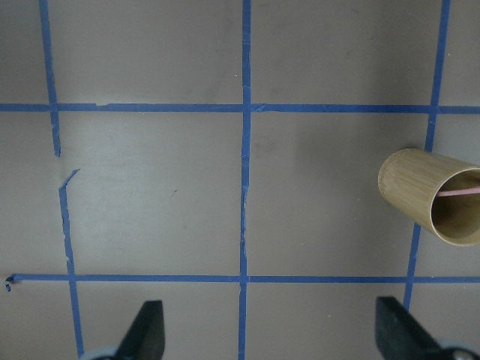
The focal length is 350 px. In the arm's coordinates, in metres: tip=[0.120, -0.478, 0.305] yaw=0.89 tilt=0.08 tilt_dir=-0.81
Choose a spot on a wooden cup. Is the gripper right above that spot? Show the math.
Wooden cup: pixel (414, 174)
Going straight down, the gripper lands at: (253, 183)
Offset right in the image ~ 0.174 m
Offset up in the image ~ 0.022 m
Image right, in the arm's axes = (cos(yaw), sin(yaw)) = (cos(0.89), sin(0.89)) = (0.629, 0.777)
Image up, in the arm's axes = (-sin(yaw), cos(yaw)) = (-0.777, 0.629)
Move = offset right * image right + offset up * image up = 0.174 * (0.629, 0.777) + 0.022 * (-0.777, 0.629) = (0.092, 0.149) m
New position = tip + move = (0.120, -0.478) + (0.092, 0.149) = (0.212, -0.329) m
Distance to move = sqrt(0.092**2 + 0.149**2) = 0.175 m
Lined up (within 0.02 m)? 0.175 >= 0.02, so no
